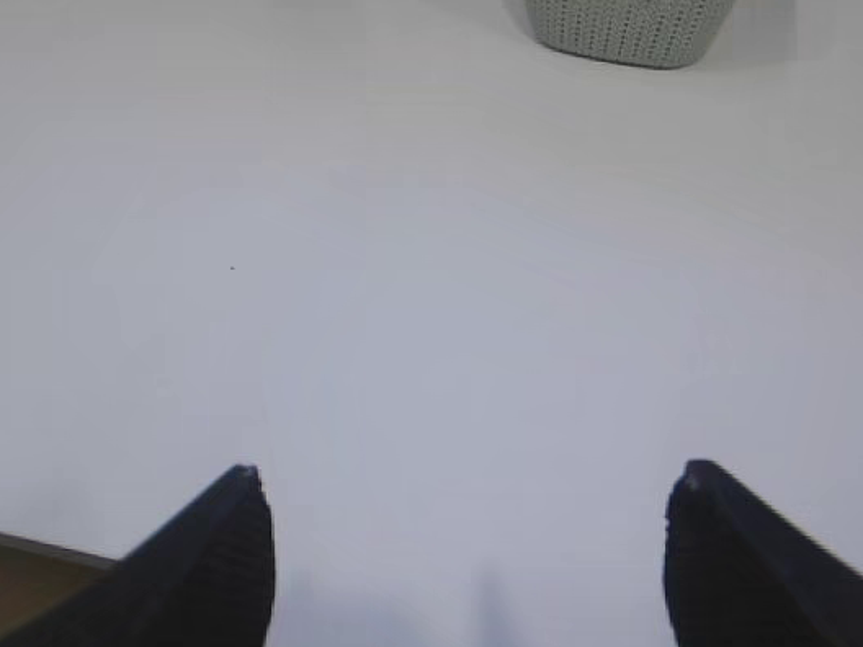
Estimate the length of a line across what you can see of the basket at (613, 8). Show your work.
Physical size ≈ 12.9 cm
Opposite edges: (528, 12), (728, 12)
Size in the image = 728 - 528 = 200 px
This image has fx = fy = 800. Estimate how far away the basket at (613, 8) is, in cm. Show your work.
Distance from the camera = focal length × physical size / size in the image = 800 × 12.9 / 200 = 51.6 cm
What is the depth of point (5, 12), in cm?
55.7
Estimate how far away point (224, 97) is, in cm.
51.0
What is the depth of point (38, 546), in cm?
33.2
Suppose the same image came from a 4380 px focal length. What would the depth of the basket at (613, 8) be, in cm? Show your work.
Distance from the camera = focal length × physical size / size in the image = 4380 × 12.9 / 200 = 282.5 cm
